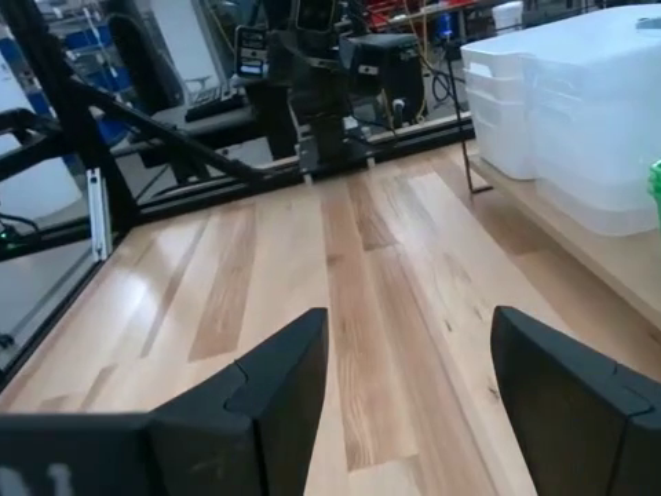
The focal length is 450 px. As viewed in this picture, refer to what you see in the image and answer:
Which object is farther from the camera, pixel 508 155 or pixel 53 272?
pixel 53 272

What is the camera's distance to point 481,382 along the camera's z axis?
29.6 centimetres

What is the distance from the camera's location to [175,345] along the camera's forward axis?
42.5 centimetres

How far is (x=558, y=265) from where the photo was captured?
1.241 feet

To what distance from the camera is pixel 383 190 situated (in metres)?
0.615

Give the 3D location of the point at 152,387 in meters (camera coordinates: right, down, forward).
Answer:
(-0.147, 0.116, 0.381)

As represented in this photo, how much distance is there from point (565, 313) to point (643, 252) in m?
0.070

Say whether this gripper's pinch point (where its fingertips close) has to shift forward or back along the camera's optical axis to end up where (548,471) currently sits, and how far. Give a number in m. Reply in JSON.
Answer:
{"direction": "back", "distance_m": 0.032}

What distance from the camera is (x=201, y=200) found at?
2.411ft

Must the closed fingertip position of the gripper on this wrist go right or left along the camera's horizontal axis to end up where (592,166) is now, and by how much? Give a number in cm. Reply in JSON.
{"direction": "right", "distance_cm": 17.0}

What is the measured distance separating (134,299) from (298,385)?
0.494 m

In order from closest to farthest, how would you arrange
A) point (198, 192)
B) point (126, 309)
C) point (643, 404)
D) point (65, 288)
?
point (643, 404), point (126, 309), point (65, 288), point (198, 192)

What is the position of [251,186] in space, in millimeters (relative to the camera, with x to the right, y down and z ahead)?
(-125, -98, 729)

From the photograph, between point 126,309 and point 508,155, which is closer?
point 508,155

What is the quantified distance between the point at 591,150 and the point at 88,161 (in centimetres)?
70.6

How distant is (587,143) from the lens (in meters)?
0.304

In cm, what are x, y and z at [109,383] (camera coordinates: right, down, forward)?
(-19.0, 11.7, 40.0)

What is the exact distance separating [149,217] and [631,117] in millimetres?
686

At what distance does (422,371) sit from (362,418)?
0.055m

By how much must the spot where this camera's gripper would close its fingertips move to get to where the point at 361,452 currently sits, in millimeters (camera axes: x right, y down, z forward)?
(0, 107, 167)

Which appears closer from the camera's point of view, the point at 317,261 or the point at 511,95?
the point at 511,95

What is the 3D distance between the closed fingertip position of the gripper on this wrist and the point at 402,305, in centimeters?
28.6

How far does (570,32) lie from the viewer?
498mm

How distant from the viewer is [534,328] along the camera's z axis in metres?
0.087

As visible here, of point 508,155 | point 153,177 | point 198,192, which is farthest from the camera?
point 153,177

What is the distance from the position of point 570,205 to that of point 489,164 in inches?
6.40

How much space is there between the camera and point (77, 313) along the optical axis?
1.738 ft
